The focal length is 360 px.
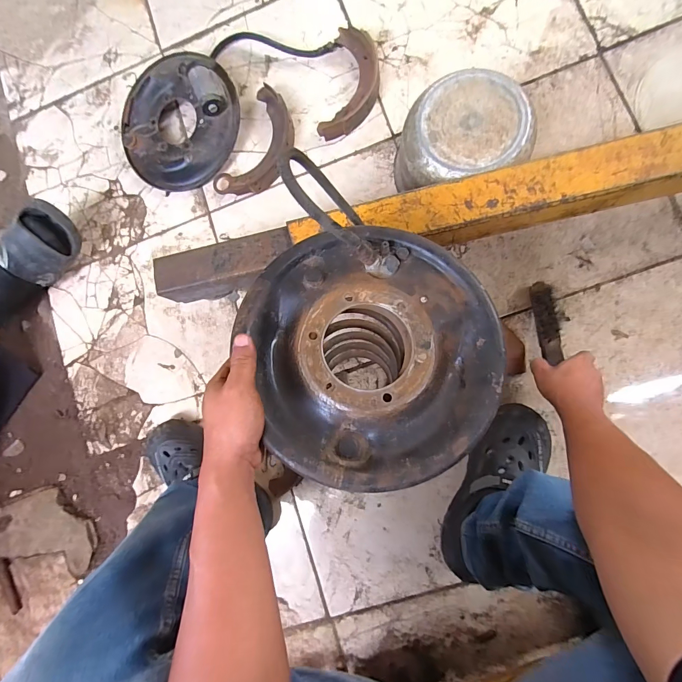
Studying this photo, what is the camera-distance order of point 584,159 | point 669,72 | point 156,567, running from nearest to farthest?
point 156,567, point 584,159, point 669,72

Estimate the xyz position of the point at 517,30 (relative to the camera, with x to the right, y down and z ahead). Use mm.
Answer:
(331, -581, 668)

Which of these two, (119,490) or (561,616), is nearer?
(561,616)

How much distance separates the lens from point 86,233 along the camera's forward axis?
2.551 feet

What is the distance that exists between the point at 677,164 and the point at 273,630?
687 mm

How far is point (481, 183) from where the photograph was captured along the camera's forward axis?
1.625 ft

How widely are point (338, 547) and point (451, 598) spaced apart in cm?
20.5

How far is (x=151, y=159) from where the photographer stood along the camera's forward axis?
0.741 meters

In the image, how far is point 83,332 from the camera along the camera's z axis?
75.8 cm

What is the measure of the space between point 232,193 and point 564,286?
653 millimetres

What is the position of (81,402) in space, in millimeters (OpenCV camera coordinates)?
(-546, 130, 751)

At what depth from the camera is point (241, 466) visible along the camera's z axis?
1.023 feet

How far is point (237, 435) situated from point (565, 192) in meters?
0.512

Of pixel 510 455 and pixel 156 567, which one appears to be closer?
pixel 156 567

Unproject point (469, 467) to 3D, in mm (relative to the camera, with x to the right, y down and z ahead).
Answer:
(213, 208, 589)

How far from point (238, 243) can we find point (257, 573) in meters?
0.440

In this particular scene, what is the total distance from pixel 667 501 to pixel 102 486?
0.880 metres

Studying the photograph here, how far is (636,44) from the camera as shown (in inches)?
24.85

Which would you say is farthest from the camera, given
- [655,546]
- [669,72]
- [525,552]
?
[669,72]

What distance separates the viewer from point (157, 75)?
0.717 m

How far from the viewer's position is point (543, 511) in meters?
0.421

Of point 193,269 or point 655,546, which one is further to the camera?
point 193,269

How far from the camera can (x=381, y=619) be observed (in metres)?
0.616
